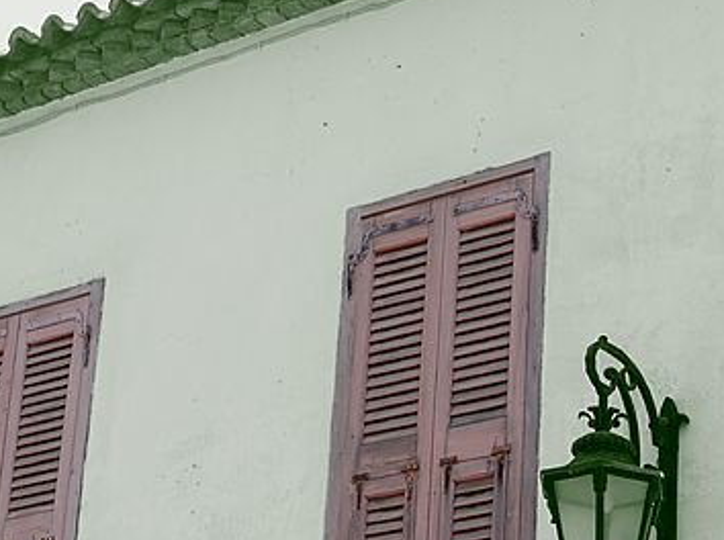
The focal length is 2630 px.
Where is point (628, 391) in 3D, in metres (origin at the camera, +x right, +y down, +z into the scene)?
(0.77, 0.35, 7.63)

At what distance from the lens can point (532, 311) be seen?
811 cm

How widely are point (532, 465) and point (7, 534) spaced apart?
2.25m

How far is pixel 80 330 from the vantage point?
9393mm

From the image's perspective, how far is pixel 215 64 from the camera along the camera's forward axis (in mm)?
9537

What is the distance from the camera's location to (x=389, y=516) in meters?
8.14

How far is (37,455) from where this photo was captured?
9.30 metres

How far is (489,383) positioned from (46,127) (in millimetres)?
2655

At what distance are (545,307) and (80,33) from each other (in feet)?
7.88

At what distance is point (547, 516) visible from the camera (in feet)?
25.4

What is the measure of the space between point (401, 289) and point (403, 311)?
0.09m

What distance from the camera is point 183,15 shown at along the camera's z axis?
9375mm

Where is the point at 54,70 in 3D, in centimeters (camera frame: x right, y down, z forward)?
(-115, -75, 983)

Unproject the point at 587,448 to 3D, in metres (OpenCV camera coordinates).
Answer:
(0.61, 0.48, 7.14)

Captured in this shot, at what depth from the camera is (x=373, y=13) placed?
29.9 feet

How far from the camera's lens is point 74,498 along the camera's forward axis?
9.11 meters
